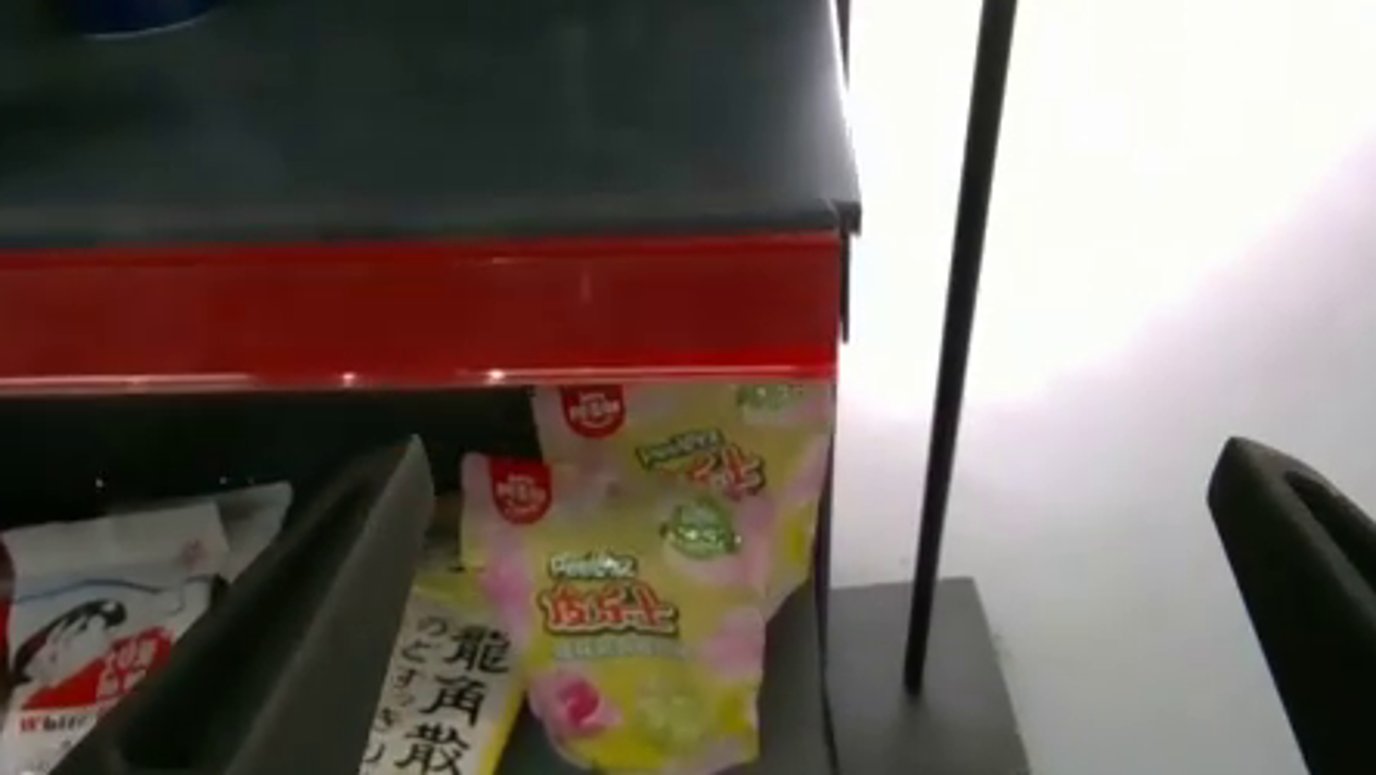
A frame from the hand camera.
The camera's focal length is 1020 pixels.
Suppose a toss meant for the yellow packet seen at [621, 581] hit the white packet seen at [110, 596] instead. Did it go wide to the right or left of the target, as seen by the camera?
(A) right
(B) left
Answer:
B
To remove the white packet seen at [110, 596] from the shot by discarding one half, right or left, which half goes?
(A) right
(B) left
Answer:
B
